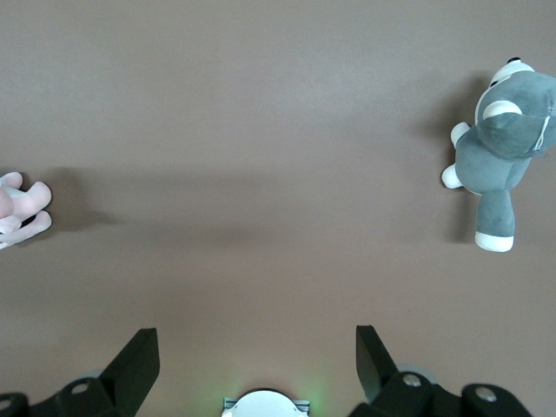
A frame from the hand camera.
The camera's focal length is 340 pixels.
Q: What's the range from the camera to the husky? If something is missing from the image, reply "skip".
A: It's about 17.9 inches away.
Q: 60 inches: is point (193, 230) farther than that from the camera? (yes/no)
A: no
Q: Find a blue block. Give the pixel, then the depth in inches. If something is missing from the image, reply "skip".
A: skip
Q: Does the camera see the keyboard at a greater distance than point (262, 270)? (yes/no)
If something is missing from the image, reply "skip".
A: skip
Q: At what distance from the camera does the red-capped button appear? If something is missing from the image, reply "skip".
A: skip
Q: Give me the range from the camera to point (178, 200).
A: About 23.9 inches.
